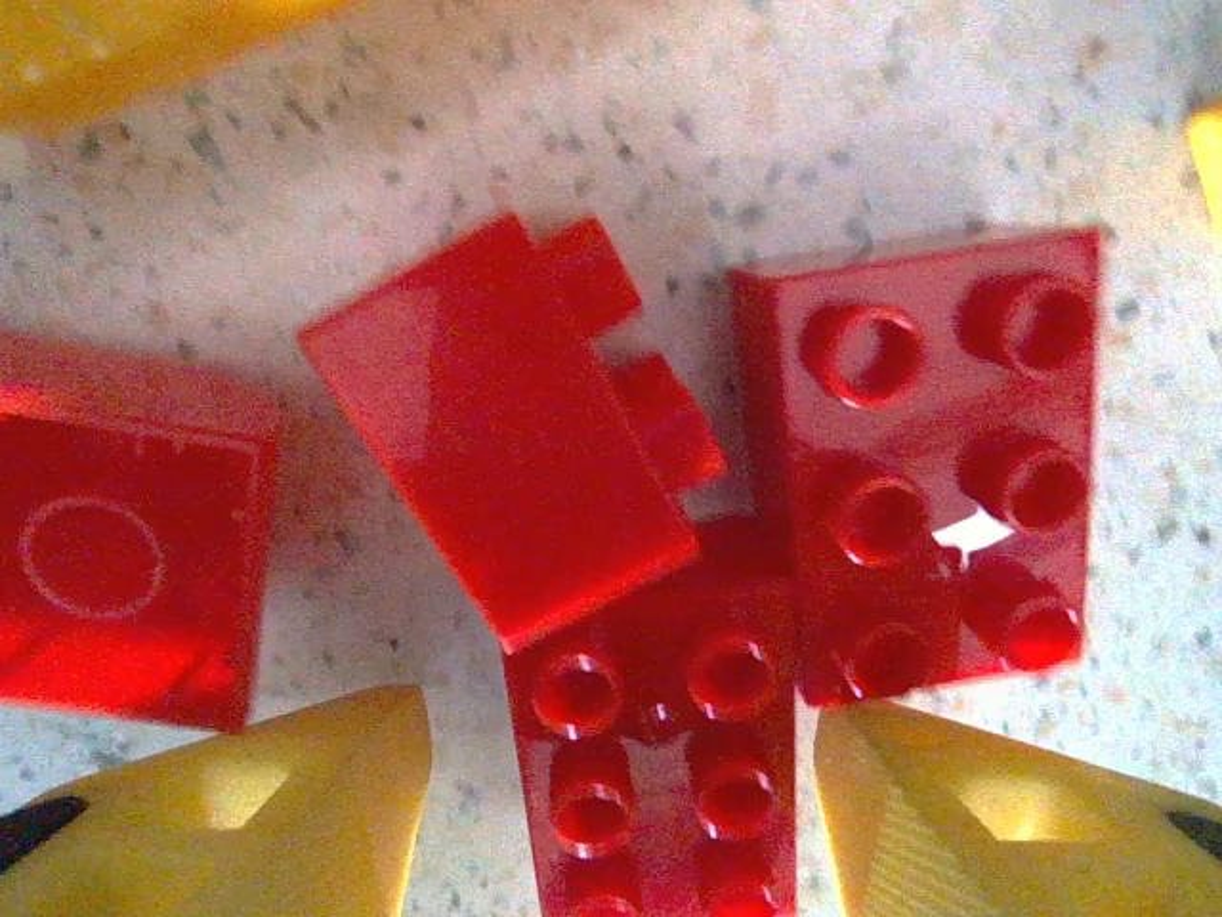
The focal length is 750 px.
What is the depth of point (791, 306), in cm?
7.1
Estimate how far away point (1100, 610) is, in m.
0.103
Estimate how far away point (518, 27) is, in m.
0.077
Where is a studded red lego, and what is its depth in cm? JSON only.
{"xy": [138, 463], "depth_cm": 6.6}
